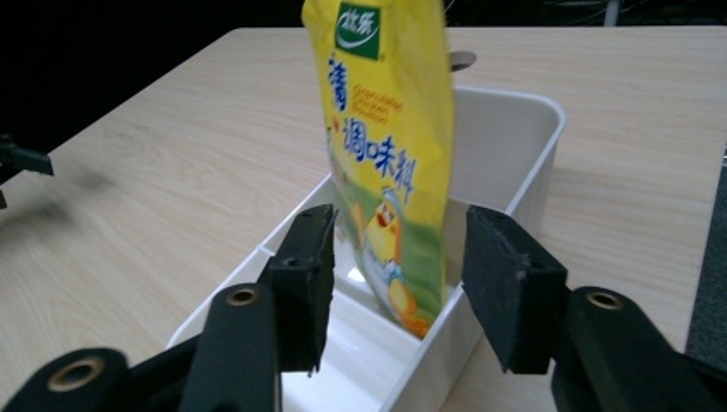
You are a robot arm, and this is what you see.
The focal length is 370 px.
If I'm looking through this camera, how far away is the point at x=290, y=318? Around 2.9 inches.
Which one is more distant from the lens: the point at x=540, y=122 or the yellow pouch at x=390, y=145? The point at x=540, y=122.
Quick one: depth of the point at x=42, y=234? Around 17.2 inches.
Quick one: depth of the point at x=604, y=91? Around 13.0 inches.
